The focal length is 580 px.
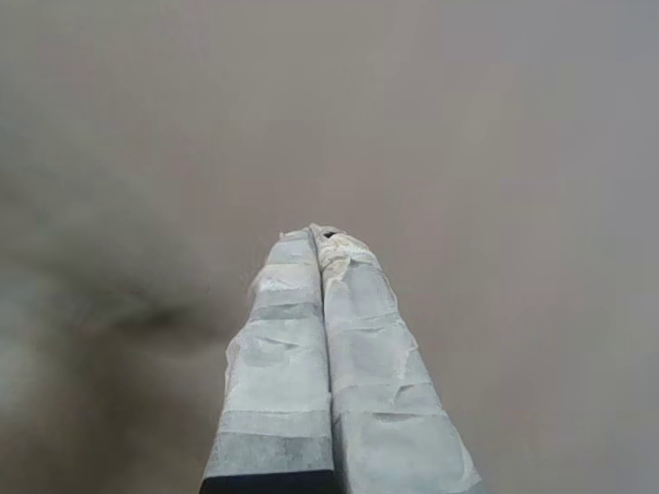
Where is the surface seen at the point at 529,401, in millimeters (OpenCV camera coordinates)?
(138, 109, 416)

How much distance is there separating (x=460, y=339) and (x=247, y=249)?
0.570ft

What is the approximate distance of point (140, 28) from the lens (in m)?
0.420

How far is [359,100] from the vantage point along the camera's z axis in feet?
1.286

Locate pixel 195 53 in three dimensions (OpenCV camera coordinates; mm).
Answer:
(-98, -140, 418)

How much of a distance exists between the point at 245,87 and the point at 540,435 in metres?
0.325

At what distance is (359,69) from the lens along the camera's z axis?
1.254 ft

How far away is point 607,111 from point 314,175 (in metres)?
0.186

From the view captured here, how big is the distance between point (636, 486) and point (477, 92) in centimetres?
29.0

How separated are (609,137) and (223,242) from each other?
27.7cm

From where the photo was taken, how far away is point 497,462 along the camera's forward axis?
1.418ft

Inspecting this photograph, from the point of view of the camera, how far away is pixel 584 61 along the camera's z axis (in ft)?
1.091

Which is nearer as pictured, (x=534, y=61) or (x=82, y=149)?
(x=534, y=61)

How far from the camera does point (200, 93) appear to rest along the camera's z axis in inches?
16.92

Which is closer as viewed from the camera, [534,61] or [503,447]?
[534,61]

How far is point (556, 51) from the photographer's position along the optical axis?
33.6 cm

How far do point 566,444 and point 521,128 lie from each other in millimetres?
223

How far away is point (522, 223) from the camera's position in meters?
0.387

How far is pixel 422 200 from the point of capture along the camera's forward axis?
40.3cm

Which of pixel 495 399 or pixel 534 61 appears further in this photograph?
pixel 495 399

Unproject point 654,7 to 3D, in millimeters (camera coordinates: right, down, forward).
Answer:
(157, -116, 304)
